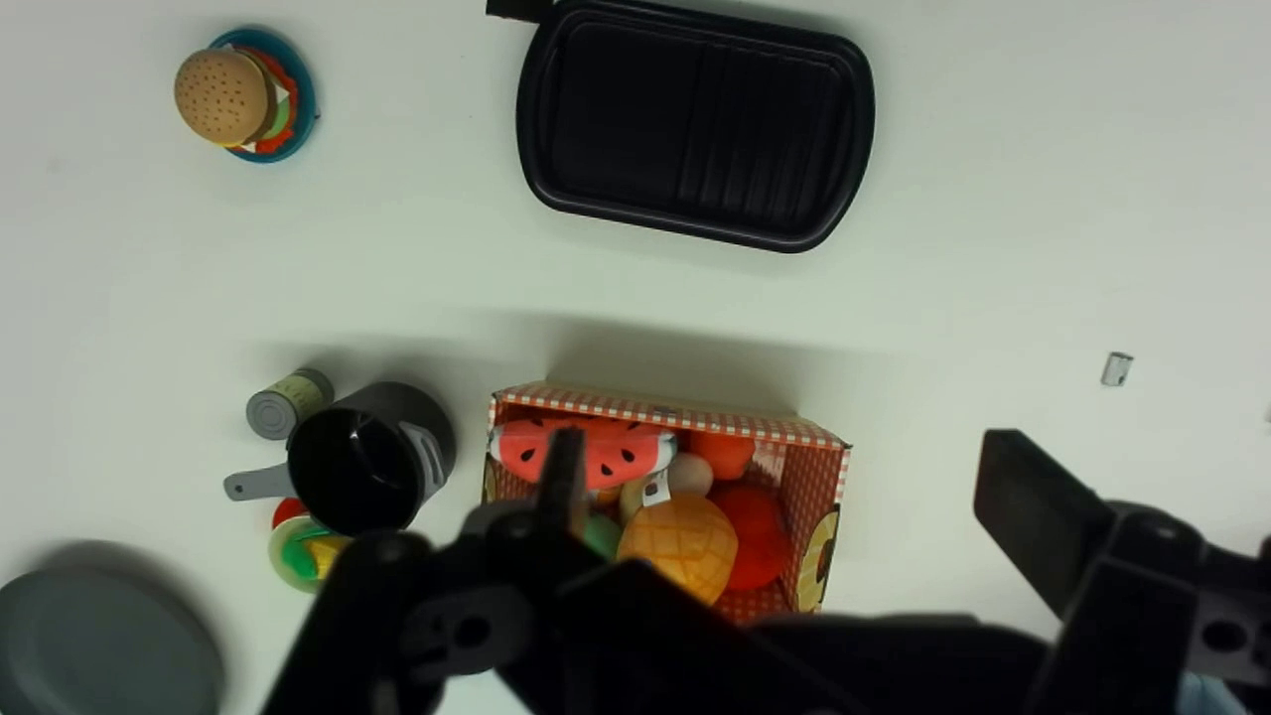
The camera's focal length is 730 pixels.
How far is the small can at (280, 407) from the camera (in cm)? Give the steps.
True size ≈ 6.9 cm
Opposite edges: (253, 430), (322, 374)
Size in pixels = √((322 - 253)² + (430 - 374)²) = 89 px
Depth = focal length · true size / size in pixels = 730 · 6.9 / 89 = 56.6 cm
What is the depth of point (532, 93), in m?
0.53
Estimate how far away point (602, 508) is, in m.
0.59
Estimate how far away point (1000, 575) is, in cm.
63.5
